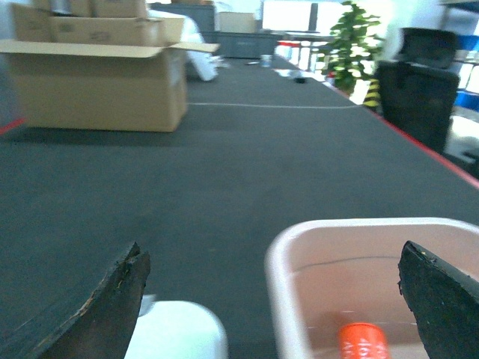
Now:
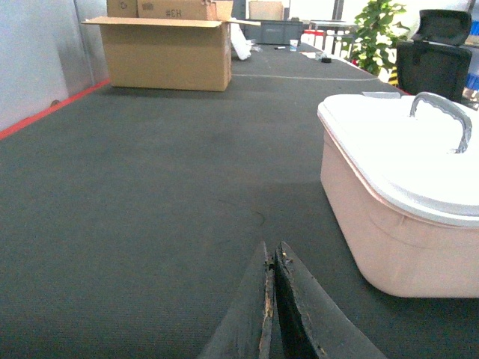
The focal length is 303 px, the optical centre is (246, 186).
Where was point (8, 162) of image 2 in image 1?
out of view
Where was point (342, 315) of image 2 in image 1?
on the gripper
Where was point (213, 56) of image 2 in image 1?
[155, 90]
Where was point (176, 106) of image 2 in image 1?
[100, 162]
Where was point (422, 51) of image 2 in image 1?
[406, 74]
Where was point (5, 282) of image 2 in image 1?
out of view
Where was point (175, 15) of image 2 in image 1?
[101, 39]
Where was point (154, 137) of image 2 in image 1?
[44, 231]
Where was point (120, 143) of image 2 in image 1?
out of view
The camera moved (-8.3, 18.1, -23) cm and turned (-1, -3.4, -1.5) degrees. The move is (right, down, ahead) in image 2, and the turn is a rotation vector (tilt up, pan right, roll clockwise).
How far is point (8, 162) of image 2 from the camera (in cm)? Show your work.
In image 1: out of view, so can't triangulate
Depth ~ 61.7 cm
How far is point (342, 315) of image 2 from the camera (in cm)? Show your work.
In image 1: it moves with the camera, so can't triangulate
Depth ~ 6.9 cm
